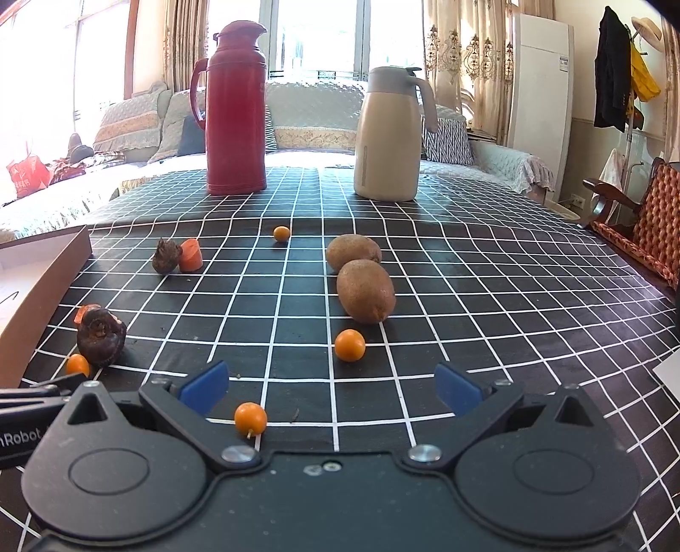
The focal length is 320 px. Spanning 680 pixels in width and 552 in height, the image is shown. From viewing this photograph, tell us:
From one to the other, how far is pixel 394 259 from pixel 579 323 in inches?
9.51

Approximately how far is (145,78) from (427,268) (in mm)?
2828

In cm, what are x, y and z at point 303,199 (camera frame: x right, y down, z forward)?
(-5.5, -16.2, 55.5)

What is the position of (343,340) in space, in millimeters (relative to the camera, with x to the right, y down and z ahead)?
(7, 37, 225)

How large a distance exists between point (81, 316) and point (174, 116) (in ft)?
7.078

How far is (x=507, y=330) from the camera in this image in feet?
0.865

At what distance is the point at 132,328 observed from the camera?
0.242m

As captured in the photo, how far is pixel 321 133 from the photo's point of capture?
1789 millimetres

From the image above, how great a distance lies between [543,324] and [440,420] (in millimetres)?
179

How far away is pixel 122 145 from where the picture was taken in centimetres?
174.4

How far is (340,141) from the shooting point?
1.818 metres

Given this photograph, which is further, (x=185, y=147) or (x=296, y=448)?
(x=185, y=147)

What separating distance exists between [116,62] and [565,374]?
11.118ft

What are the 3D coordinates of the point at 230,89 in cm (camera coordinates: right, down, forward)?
(-19.8, -38.3, 49.6)

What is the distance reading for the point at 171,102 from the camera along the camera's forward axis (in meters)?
1.762

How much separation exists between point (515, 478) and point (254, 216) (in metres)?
0.461

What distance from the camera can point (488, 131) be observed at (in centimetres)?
207.9

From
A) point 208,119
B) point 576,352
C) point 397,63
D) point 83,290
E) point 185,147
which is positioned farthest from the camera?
point 397,63

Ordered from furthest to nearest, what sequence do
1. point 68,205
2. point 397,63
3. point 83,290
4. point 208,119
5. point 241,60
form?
point 397,63 > point 68,205 > point 208,119 > point 241,60 > point 83,290

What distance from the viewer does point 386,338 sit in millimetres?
256

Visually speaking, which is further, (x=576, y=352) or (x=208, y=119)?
(x=208, y=119)

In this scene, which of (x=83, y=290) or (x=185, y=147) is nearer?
(x=83, y=290)

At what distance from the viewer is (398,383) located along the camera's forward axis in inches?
8.34
